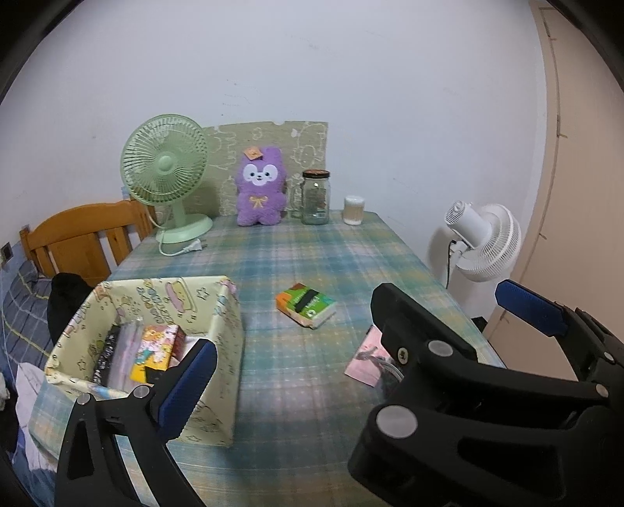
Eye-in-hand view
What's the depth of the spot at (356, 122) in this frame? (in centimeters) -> 59.6 cm, roughly.
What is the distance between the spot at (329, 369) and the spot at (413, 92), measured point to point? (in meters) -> Just about 0.789 m.
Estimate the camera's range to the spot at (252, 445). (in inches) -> The camera is 7.1 in from the spot at (252, 445).
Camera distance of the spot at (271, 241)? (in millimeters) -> About 542 mm from the camera.
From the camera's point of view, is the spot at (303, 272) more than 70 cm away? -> no
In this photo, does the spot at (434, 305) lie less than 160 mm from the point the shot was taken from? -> no
